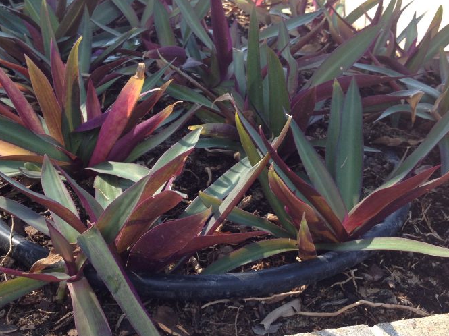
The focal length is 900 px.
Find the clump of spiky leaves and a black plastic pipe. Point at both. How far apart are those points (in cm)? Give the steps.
Clump of spiky leaves: at (111, 240), depth ~ 99.0 cm
Black plastic pipe: at (190, 282), depth ~ 102.4 cm
Difference across the image ~ 9.9 cm
Depth difference = 102.4 - 99.0 = 3.4 cm
Straight-line distance = sqrt(difference across the image**2 + depth difference**2) = sqrt(9.9**2 + 3.4**2) = 10.5 cm
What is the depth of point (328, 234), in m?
1.05
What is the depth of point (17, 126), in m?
1.17
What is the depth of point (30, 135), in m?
1.17
